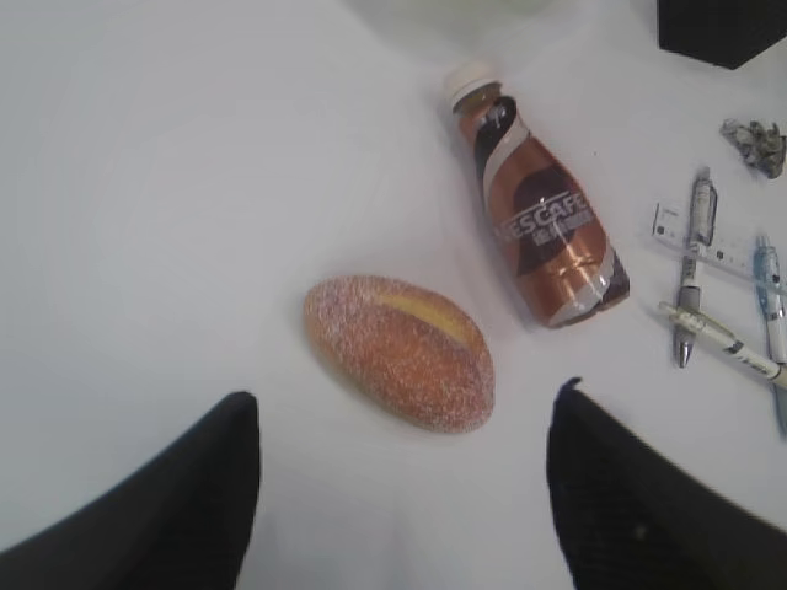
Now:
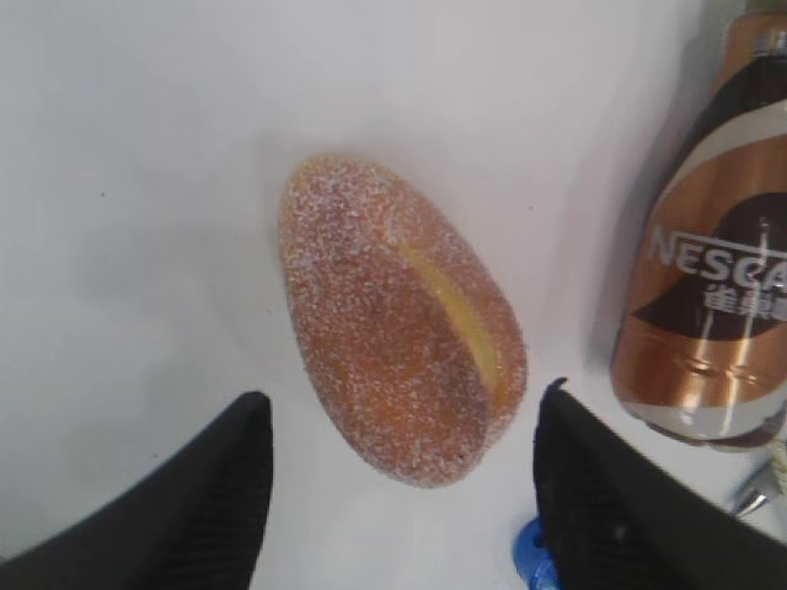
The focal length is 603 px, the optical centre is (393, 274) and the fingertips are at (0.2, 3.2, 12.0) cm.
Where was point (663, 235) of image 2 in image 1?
[499, 229]
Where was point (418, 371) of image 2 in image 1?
[418, 344]
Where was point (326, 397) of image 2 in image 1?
[384, 388]
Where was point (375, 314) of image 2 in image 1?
[380, 330]
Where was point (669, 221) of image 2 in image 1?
[497, 222]
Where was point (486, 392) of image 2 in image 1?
[460, 341]
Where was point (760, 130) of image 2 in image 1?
[502, 157]
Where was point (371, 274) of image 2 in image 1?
[368, 315]
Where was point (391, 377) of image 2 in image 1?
[408, 354]
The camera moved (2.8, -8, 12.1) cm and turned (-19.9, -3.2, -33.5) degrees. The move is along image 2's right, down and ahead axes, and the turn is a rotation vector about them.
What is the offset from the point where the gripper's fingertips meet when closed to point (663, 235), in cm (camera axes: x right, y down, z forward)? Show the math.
In image 1: (499, 229)
Lens distortion: small
Without the rotation = (499, 229) rotated by (19.9, 3.2, 33.5) degrees = (612, 100)
Parallax in y = 100 - 235 = -135 px
Pixels from centre = 100 - 274 = -174 px
Depth = (focal length · move down - pixels from centre · move ahead) / parallax = (603 · (-8) - (-174) · 12.1) / (-135) = (-4824 - (-2105.4)) / (-135) = -2718.6 / (-135) = 20.1 cm
Right of the camera = (x - centre x) · depth / focal length = (663 - 393) · 20.1 / 603 = 9.0 cm
Down from the camera = (y - centre y) · depth / focal length = (235 - 274) · 20.1 / 603 = -1.3 cm
From the fingertips = (right, down, depth) - fingertips = (9.0, -1.3, 20.1) - (0.2, 3.2, 12.0) = (8.8, -4.5, 8.1) cm
Would the fingertips close on that exact spot? no
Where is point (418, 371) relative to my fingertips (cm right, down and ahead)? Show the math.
In image 1: (418, 344)
Lens distortion: small
Without the rotation = (418, 344) rotated by (19.9, 3.2, 33.5) degrees = (468, 156)
Parallax in y = 156 - 371 = -215 px
Pixels from centre = 156 - 274 = -118 px
Depth = (focal length · move down - pixels from centre · move ahead) / parallax = (603 · (-8) - (-118) · 12.1) / (-215) = (-4824 - (-1427.8)) / (-215) = -3396.2 / (-215) = 15.8 cm
Right of the camera = (x - centre x) · depth / focal length = (418 - 393) · 15.8 / 603 = 0.7 cm
Down from the camera = (y - centre y) · depth / focal length = (371 - 274) · 15.8 / 603 = 2.5 cm
From the fingertips = (right, down, depth) - fingertips = (0.7, 2.5, 15.8) - (0.2, 3.2, 12.0) = (0.5, -0.7, 3.8) cm
Would the fingertips close on that exact spot? no
